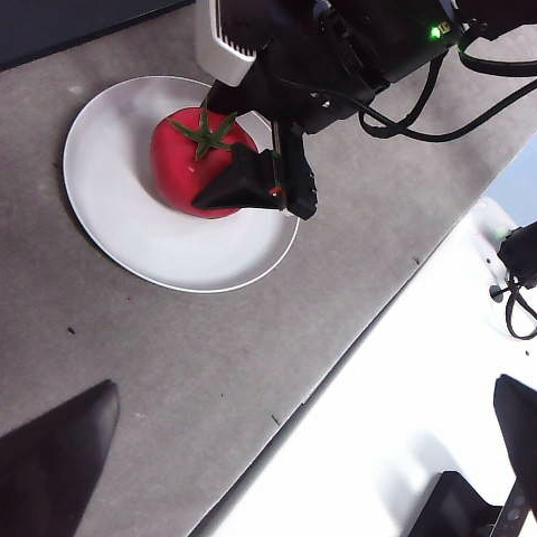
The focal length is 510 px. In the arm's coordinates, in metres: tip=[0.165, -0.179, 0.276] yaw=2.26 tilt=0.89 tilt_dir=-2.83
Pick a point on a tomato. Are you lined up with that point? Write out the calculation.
Tomato: at (194, 168)
Spot straight below the gripper: (146, 472)
Offset right in the image ≈ -0.004 m
Offset up in the image ≈ 0.199 m
Image right, in the arm's axes = (cos(yaw), sin(yaw)) = (cos(2.26), sin(2.26)) = (-0.636, 0.772)
Image up, in the arm's axes = (-sin(yaw), cos(yaw)) = (-0.772, -0.636)
Move = offset right × image right + offset up × image up = -0.004 × (-0.636, 0.772) + 0.199 × (-0.772, -0.636) = (-0.151, -0.130) m
New position = tip + move = (0.165, -0.179) + (-0.151, -0.130) = (0.014, -0.309) m
Distance to move = √((-0.151)² + (-0.130)²) = 0.199 m
Lined up (within 0.02 m)? 0.199 ≥ 0.02, so no
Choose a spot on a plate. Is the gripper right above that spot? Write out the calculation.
Plate: at (144, 247)
Spot straight below the gripper: (146, 472)
Offset right in the image ≈ -0.024 m
Offset up in the image ≈ 0.155 m
Image right, in the arm's axes = (cos(yaw), sin(yaw)) = (cos(2.26), sin(2.26)) = (-0.636, 0.772)
Image up, in the arm's axes = (-sin(yaw), cos(yaw)) = (-0.772, -0.636)
Move = offset right × image right + offset up × image up = -0.024 × (-0.636, 0.772) + 0.155 × (-0.772, -0.636) = (-0.104, -0.117) m
New position = tip + move = (0.165, -0.179) + (-0.104, -0.117) = (0.061, -0.296) m
Distance to move = √((-0.104)² + (-0.117)²) = 0.157 m
Lined up (within 0.02 m)? 0.157 ≥ 0.02, so no
